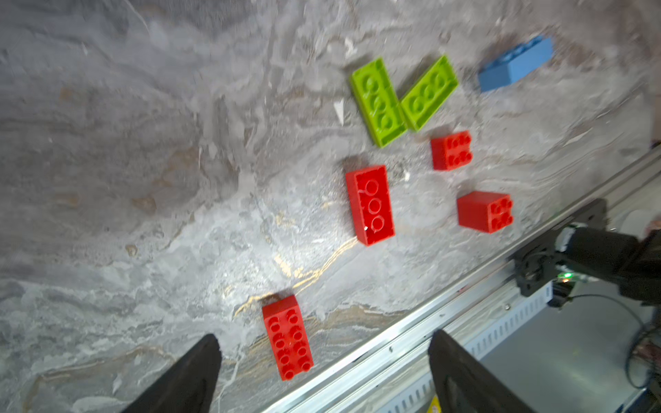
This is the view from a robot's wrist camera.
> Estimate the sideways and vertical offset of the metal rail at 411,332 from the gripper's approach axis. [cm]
right by 10.5 cm / down by 15.8 cm
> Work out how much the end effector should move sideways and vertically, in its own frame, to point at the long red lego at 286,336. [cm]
left by 3.3 cm / down by 9.3 cm
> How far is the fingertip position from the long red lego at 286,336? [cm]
12.1 cm
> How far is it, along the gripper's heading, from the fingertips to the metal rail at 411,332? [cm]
12.3 cm
